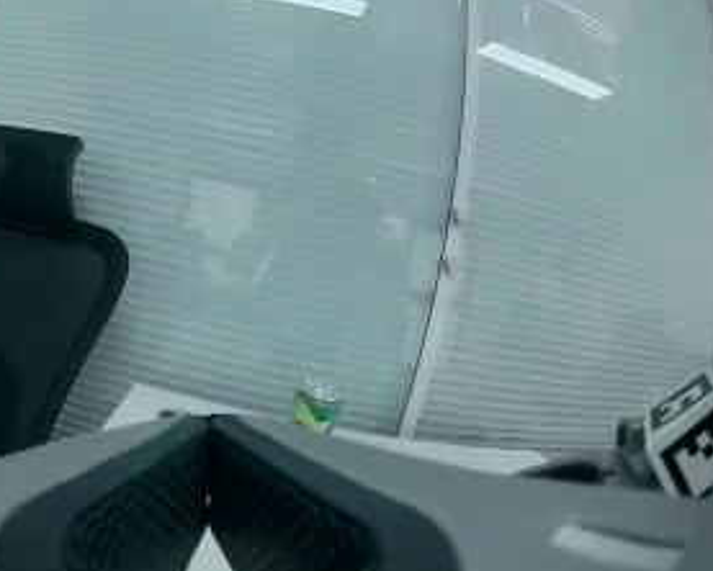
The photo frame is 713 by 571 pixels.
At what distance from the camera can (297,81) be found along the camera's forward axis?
26.36 inches

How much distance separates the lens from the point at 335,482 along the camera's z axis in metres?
0.081

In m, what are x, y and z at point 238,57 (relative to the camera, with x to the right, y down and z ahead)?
(-0.199, -0.431, 0.632)

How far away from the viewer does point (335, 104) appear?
0.695 meters

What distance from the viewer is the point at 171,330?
654 mm

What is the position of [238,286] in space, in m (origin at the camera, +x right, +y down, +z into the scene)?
(-0.209, 0.005, 0.680)

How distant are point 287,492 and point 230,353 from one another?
64.8cm

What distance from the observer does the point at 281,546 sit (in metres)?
0.084

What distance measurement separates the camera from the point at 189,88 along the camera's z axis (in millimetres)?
612

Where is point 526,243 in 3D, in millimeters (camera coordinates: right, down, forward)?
(355, -80, 835)

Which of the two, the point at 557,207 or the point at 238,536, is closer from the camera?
the point at 238,536

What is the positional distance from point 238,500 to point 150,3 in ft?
2.785

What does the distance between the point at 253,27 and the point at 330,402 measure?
678mm

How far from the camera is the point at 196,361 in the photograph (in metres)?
0.674

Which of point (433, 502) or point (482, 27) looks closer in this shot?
point (433, 502)

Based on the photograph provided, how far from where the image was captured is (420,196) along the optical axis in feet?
2.491

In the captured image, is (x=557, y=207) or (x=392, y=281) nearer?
(x=392, y=281)

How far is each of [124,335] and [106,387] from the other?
0.113m

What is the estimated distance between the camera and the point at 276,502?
3.38 inches

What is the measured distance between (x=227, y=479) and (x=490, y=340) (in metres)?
0.796

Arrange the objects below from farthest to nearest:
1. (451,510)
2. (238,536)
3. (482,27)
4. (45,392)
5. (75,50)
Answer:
(482,27)
(75,50)
(45,392)
(238,536)
(451,510)

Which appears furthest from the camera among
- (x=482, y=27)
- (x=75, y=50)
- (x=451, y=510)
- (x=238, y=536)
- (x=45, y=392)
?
(x=482, y=27)

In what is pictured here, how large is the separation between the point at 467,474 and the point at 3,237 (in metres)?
0.685
